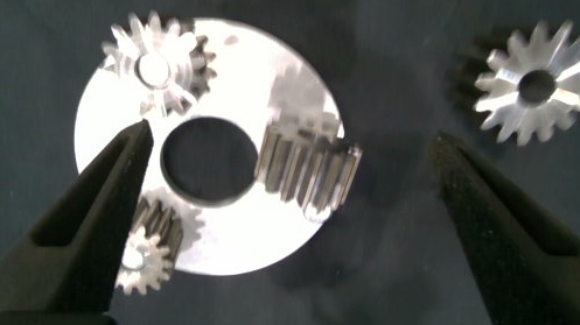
1. The larger gear seen at (x=536, y=82) — depth?
Options: 16.5 centimetres | 1.9 centimetres | 3.9 centimetres | 8.0 centimetres
16.5 centimetres
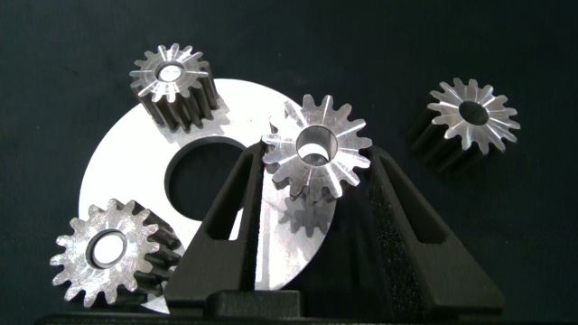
2. The spot at (x=26, y=217) — depth?
Options: 32.3 centimetres | 14.7 centimetres
14.7 centimetres
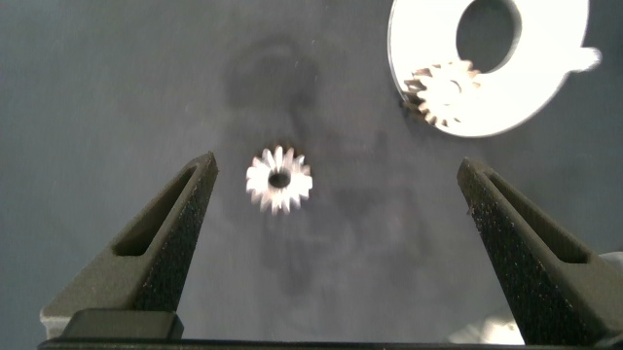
3. The smaller gear seen at (x=279, y=180) — depth?
Options: 9.9 centimetres | 21.0 centimetres | 44.4 centimetres
21.0 centimetres
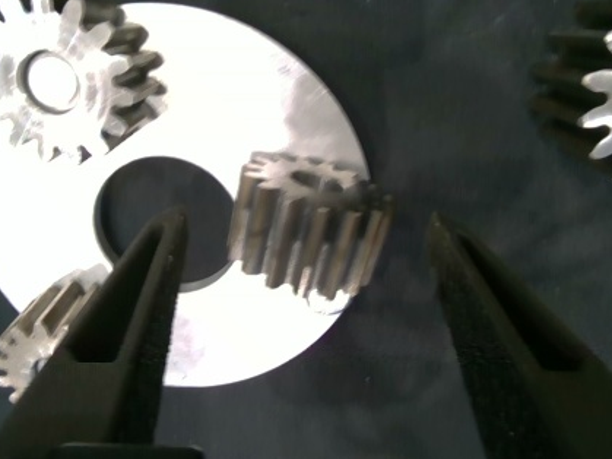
4. The edge-tilted smaller gear seen at (x=303, y=240) — depth?
Options: 11.7 centimetres | 8.1 centimetres
11.7 centimetres
